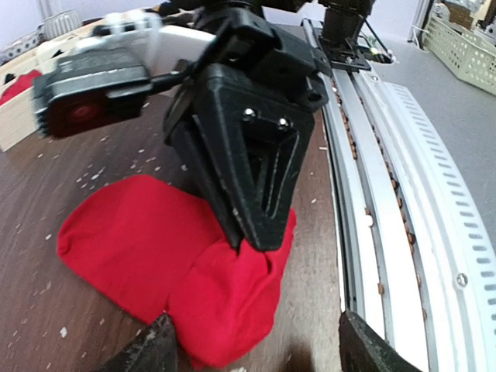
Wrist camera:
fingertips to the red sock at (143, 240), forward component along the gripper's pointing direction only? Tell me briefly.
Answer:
Estimated 5.3 centimetres.
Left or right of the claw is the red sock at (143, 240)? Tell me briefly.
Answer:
Going by the photo, left.
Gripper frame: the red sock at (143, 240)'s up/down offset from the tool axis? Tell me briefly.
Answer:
Roughly 0.2 centimetres up.
